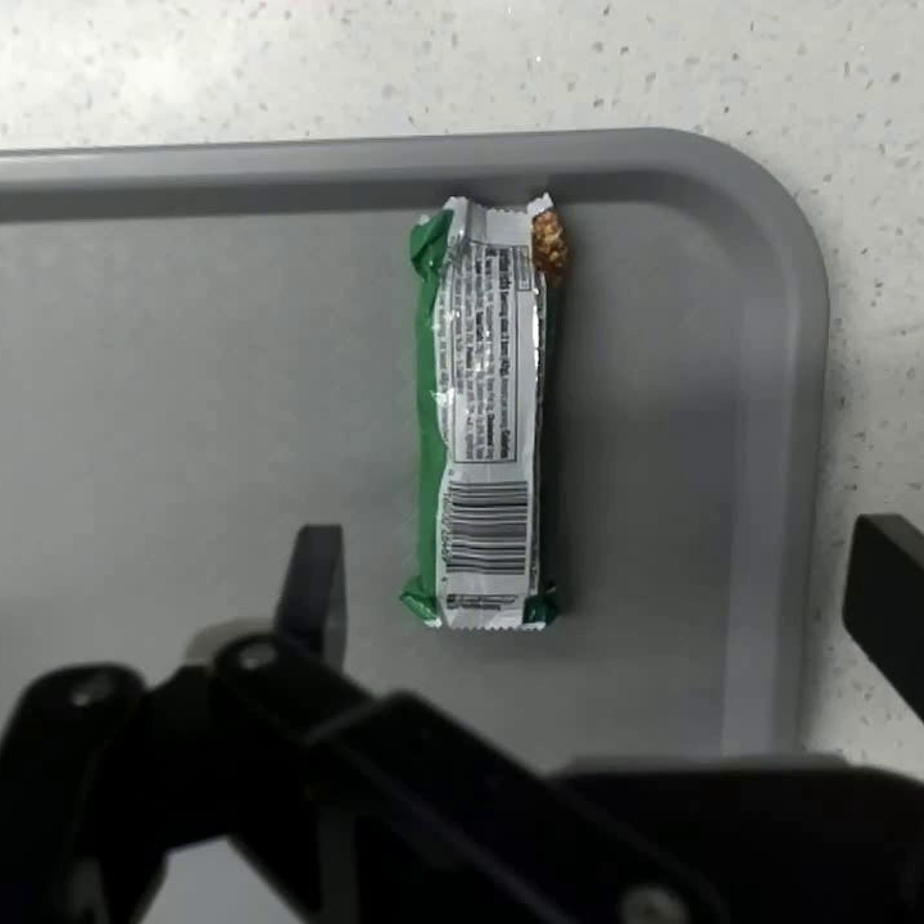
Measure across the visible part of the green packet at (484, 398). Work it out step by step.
Actual size ≈ 13.2 cm
Endpoints: (479, 627), (489, 208)
Size in the image = √((489 − 479)² + (627 − 208)²) = 419 px
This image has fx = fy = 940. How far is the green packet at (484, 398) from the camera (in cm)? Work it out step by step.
Distance = focal length × actual size / size in the image = 940 × 13.2 / 419 = 29.6 cm
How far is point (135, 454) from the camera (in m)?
0.311
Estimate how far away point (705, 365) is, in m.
0.297
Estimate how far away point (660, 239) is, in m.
0.288
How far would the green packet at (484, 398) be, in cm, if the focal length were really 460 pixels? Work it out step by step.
Distance = focal length × actual size / size in the image = 460 × 13.2 / 419 = 14.5 cm
